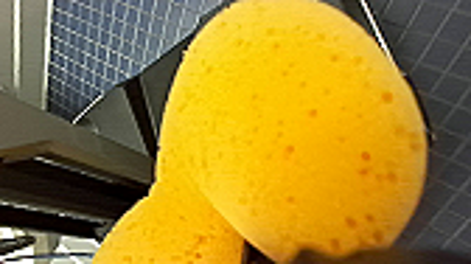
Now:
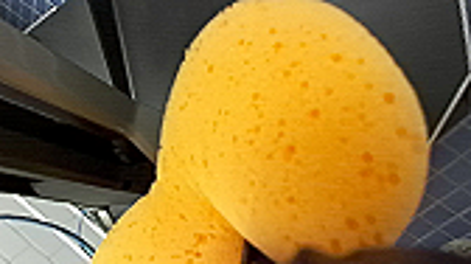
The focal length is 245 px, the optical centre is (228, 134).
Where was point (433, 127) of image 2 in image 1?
hidden
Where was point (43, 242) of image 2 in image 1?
out of view
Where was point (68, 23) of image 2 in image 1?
[111, 106]
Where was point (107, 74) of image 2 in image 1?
[141, 140]
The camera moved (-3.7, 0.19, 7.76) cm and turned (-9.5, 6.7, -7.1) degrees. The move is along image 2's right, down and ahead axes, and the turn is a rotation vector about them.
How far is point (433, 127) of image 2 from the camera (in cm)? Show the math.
Match in image 1: hidden, so can't triangulate
Depth by eye ≈ 24.4 cm
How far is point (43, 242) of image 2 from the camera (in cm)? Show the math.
Match in image 1: out of view, so can't triangulate
Depth by eye ≈ 86.9 cm
